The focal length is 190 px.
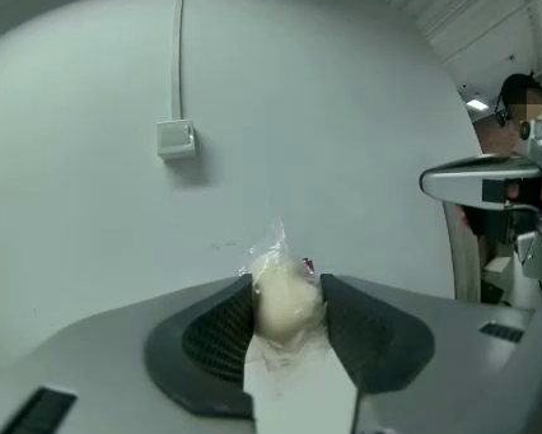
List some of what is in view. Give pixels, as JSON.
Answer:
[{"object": "sponge", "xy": [285, 306]}]

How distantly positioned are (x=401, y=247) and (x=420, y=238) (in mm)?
125

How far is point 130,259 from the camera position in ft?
1.288

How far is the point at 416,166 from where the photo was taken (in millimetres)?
647

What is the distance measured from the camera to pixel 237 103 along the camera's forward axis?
466 millimetres

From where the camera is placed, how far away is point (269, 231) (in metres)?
0.478

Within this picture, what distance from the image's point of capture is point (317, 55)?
0.548m

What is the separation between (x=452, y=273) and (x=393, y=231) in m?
0.500

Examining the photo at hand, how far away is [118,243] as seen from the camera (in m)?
0.386

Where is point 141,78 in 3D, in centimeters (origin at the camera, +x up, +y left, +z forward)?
(37.1, 37.5, 39.6)

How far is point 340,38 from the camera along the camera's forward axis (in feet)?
1.934

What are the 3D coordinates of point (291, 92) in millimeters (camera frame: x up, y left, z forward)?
(386, -62, 511)

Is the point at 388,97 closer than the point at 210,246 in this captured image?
No

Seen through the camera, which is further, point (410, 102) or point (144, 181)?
point (410, 102)

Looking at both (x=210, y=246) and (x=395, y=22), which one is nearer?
(x=210, y=246)

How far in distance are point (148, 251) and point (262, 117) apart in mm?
446

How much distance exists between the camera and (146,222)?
40.5 centimetres

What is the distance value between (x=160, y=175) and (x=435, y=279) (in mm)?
1047
